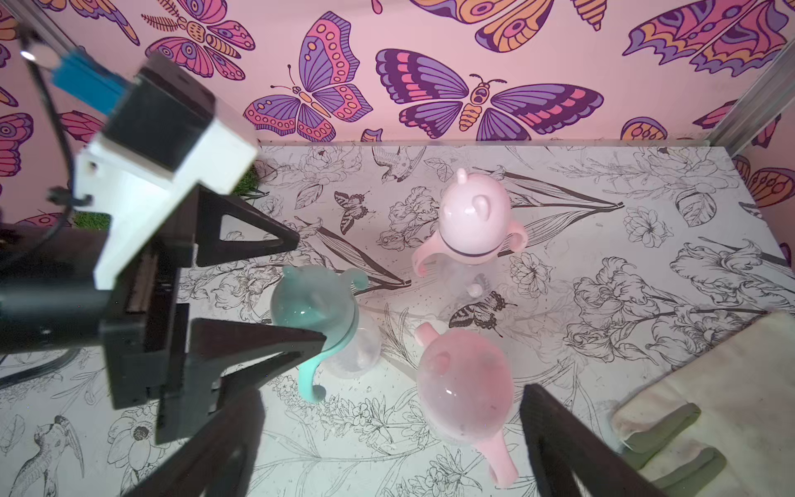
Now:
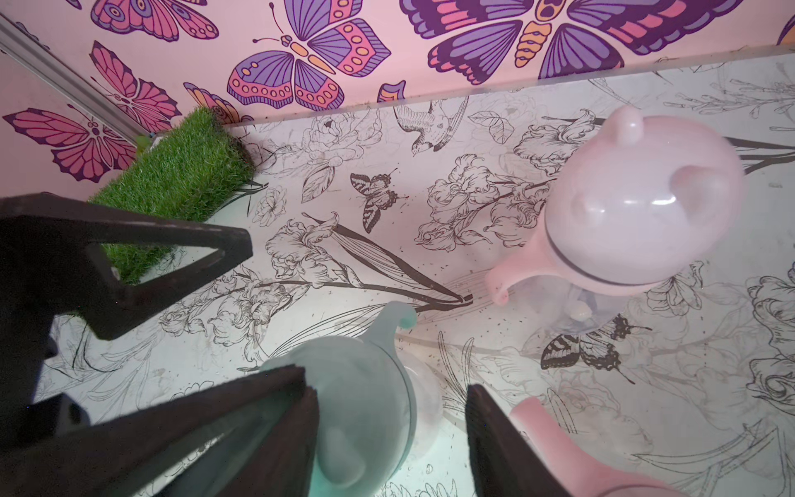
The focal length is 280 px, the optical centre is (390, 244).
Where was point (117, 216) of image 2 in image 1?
moved
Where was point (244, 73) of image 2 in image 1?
[259, 107]
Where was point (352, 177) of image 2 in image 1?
[335, 193]
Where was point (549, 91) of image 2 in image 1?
[479, 150]
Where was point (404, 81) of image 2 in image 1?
[381, 129]
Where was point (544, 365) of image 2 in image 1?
[450, 325]
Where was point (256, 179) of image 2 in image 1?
[260, 188]
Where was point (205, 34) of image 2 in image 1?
[234, 76]
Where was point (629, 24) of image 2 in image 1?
[530, 114]
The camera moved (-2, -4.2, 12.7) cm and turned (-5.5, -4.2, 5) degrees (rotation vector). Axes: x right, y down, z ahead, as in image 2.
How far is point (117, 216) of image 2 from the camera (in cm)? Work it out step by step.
Same point in image 1: it moved, so can't triangulate
Estimated depth ~ 11.3 cm
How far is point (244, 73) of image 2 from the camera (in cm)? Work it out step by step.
Same point in image 1: (259, 107)
Lens distortion: small, but non-square pixels can throw off triangulation
Estimated depth ~ 46.8 cm
